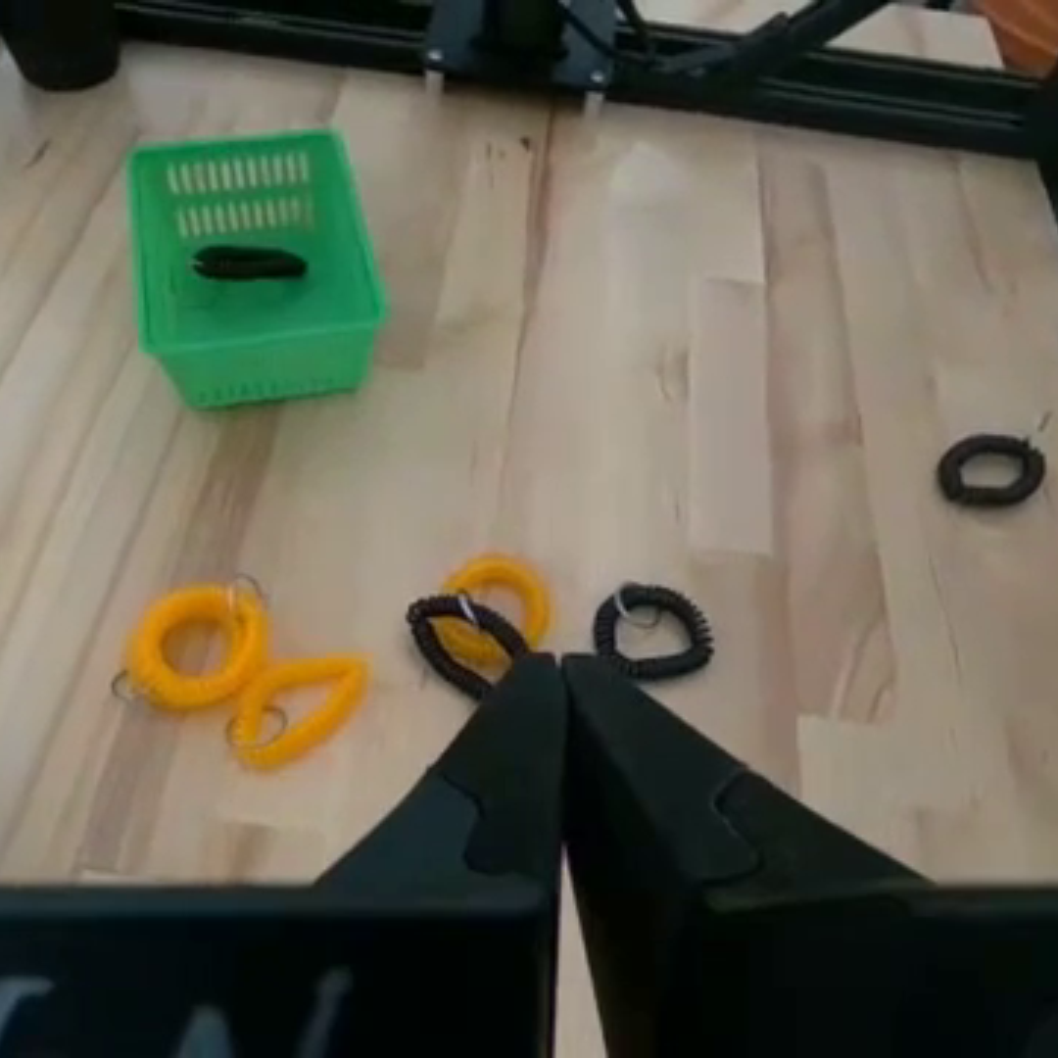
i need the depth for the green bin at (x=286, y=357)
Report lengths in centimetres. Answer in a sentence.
Relative to the camera, the green bin at (x=286, y=357) sits at a depth of 45 cm.

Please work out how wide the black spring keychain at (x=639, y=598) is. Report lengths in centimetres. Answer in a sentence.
The black spring keychain at (x=639, y=598) is roughly 5 cm across.

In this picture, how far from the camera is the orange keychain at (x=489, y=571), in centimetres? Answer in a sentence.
The camera sees the orange keychain at (x=489, y=571) at a depth of 43 cm.

